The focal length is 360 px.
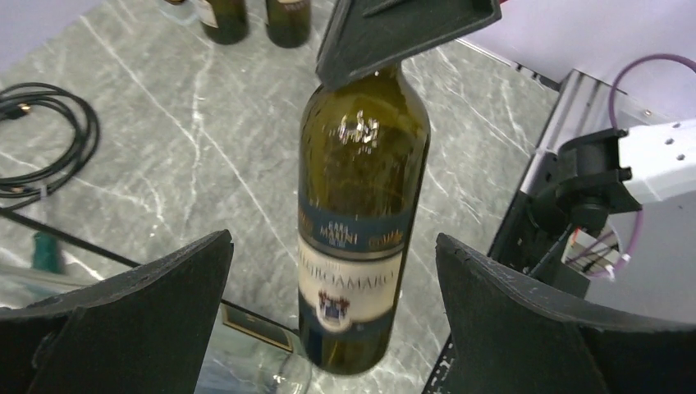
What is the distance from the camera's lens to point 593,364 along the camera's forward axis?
0.180 feet

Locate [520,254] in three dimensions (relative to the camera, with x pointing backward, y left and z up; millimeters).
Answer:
(-448, -221, -71)

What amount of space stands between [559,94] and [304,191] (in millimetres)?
563

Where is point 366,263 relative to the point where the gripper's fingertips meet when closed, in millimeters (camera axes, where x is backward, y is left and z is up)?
(-49, -17, -18)

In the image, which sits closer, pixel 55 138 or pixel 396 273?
pixel 396 273

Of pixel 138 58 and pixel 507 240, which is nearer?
pixel 507 240

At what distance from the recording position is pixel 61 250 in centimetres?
40.9

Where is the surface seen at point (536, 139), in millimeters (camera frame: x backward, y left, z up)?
(-535, -287, 91)

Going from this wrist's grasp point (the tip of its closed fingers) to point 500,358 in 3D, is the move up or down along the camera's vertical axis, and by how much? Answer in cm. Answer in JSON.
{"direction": "down", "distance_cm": 2.2}

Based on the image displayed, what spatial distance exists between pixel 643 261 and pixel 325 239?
1.613 ft

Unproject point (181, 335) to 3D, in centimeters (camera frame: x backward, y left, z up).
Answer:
(-10.5, 4.9, -4.1)

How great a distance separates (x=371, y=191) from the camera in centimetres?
17.8

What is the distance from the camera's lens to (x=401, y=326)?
0.410 meters

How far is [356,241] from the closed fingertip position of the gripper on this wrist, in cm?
4.3

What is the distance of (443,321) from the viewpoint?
0.416 m

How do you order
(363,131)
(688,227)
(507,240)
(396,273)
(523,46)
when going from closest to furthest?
(363,131) < (396,273) < (507,240) < (688,227) < (523,46)

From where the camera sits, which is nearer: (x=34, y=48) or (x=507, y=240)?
(x=507, y=240)

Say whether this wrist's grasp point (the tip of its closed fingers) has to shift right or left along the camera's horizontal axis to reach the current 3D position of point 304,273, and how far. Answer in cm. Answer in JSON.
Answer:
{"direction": "left", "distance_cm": 2.0}

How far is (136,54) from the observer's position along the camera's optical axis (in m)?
0.531

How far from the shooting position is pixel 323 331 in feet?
0.761

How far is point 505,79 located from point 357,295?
51.2 centimetres

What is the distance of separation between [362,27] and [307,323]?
0.184 meters

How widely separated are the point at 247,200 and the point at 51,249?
0.222m

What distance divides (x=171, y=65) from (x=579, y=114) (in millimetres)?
638

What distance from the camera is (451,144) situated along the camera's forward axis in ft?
1.693

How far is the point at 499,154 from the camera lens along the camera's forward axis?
517 mm

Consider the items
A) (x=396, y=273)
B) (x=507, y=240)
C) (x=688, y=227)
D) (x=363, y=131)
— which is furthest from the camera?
(x=688, y=227)
